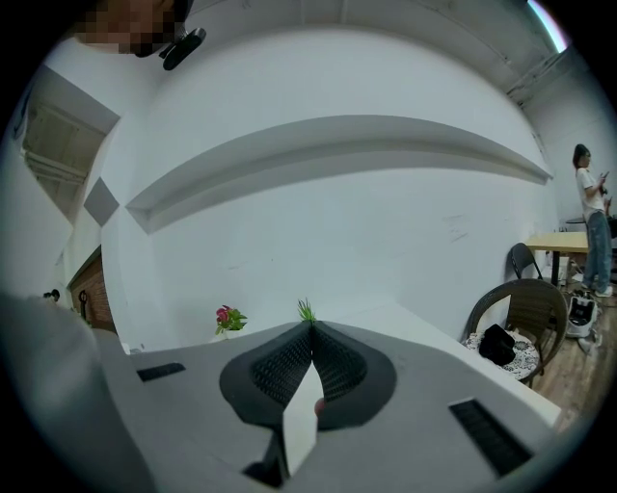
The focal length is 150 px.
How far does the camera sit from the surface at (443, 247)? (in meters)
0.552 meters.

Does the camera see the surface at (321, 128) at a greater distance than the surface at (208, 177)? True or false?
False.

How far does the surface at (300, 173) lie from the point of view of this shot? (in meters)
0.569 meters.

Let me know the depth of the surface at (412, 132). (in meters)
0.492 meters.

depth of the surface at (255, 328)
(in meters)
0.564 meters.

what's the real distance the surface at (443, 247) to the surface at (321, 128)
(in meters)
0.752 meters.

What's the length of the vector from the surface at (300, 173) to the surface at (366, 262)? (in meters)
0.455 meters.

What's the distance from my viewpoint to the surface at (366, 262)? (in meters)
0.558 meters.

